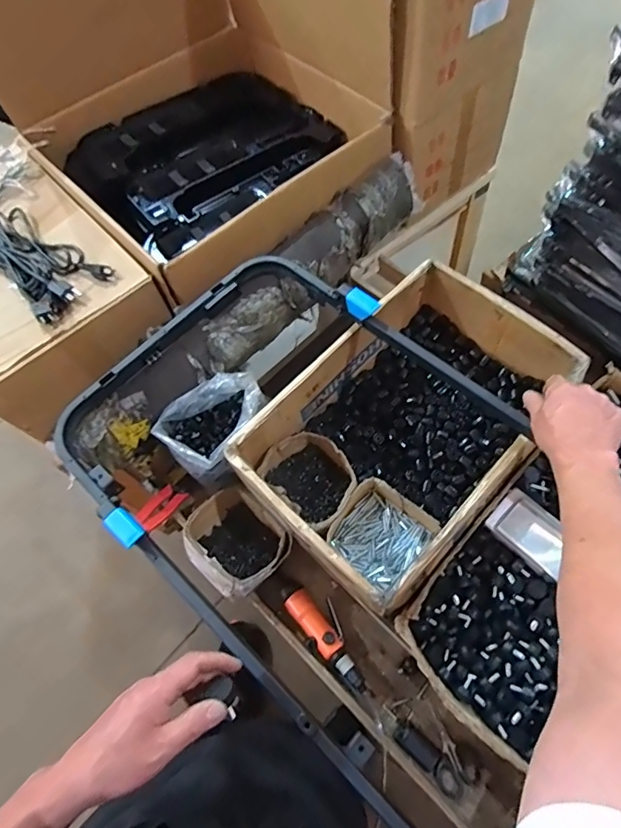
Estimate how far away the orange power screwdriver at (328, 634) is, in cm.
79.7
